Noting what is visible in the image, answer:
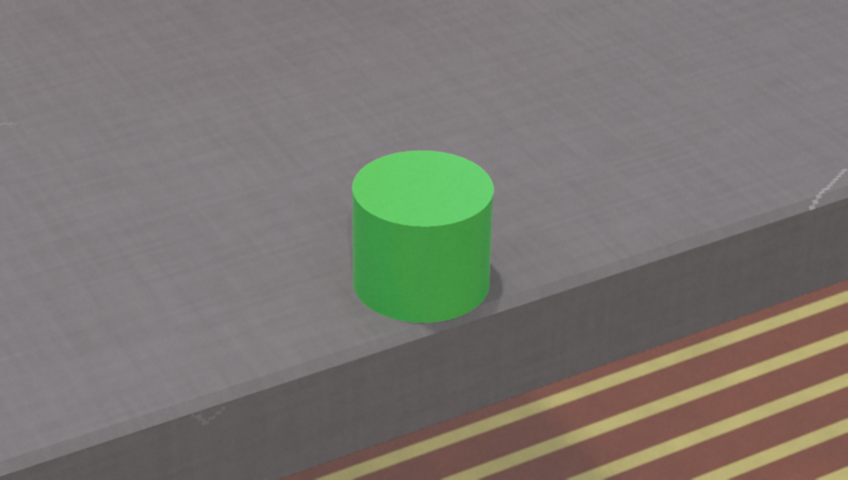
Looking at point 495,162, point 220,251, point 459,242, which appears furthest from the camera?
point 495,162

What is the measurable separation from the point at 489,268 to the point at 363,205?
0.035 metres

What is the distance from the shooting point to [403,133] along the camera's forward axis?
494 millimetres

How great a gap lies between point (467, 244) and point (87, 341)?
0.278ft

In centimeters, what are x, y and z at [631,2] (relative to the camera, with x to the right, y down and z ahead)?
(6.0, -6.8, 55.7)

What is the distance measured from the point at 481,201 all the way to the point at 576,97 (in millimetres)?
98

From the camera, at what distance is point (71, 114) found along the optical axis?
49.9cm

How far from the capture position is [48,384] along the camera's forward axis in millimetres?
406

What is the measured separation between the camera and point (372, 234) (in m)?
0.419

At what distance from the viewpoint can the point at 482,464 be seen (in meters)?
1.633

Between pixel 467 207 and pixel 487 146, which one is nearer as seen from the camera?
pixel 467 207

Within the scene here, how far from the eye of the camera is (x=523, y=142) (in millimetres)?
491

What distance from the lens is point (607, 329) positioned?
45.5cm

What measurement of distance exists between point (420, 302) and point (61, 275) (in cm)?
8.3

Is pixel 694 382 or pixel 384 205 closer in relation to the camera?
pixel 384 205

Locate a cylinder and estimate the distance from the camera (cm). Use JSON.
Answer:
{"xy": [422, 236], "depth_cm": 41.4}

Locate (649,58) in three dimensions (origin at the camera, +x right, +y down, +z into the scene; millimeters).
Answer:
(62, -50, 529)

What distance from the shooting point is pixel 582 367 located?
457mm
